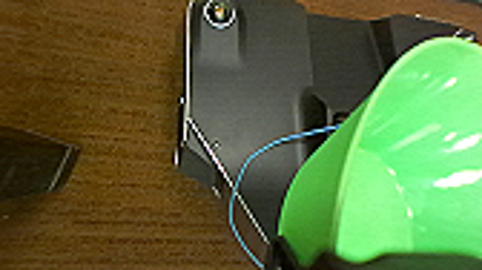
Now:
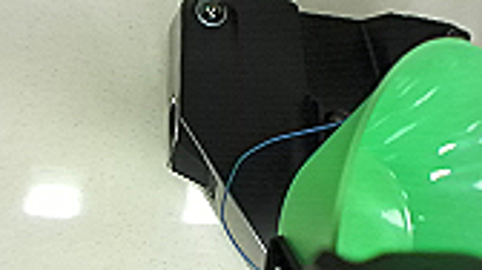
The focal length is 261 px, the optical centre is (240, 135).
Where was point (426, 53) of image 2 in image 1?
moved
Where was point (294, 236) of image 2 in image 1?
on the gripper
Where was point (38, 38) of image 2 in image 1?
out of view
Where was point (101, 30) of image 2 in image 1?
out of view
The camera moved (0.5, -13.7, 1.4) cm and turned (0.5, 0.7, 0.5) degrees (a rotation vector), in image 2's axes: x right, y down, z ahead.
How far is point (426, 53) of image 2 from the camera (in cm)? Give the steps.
Same point in image 1: it moved, so can't triangulate
Depth by eye ~ 14.5 cm
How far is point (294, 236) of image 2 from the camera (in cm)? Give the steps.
Same point in image 1: it moves with the camera, so can't triangulate
Depth by eye ~ 13.4 cm
